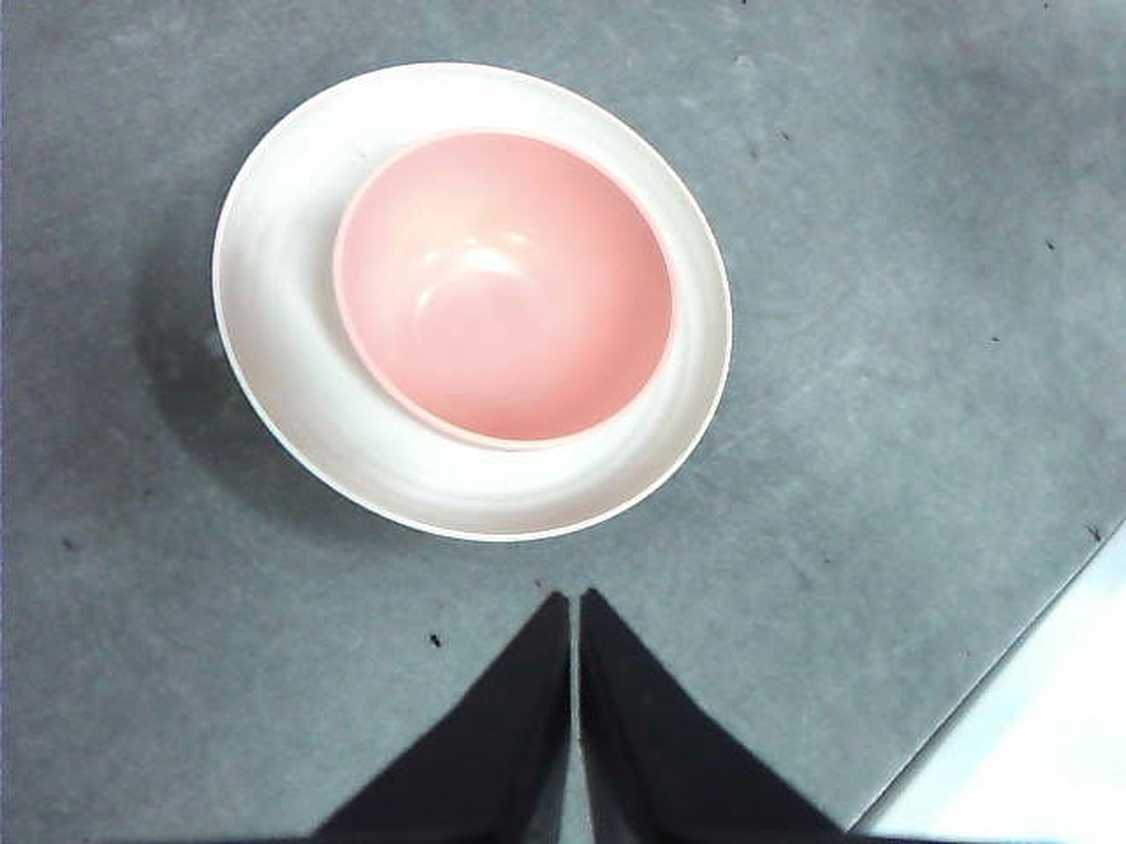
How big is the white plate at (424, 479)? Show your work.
Actual size: about 19.8 cm
Endpoints: (215, 301), (729, 301)
Size in pixels = 729 - 215 = 514 px
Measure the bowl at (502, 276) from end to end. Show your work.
Actual size: about 12.4 cm
Endpoints: (335, 290), (671, 290)
Size in pixels = 671 - 335 = 336 px
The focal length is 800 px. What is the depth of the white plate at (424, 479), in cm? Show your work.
Distance from the camera = focal length * actual size / size in pixels = 800 * 19.8 / 514 = 30.8 cm
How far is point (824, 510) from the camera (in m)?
0.352
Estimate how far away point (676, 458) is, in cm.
29.9
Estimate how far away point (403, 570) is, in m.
0.294
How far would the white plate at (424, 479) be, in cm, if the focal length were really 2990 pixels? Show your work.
Distance from the camera = focal length * actual size / size in pixels = 2990 * 19.8 / 514 = 115.2 cm
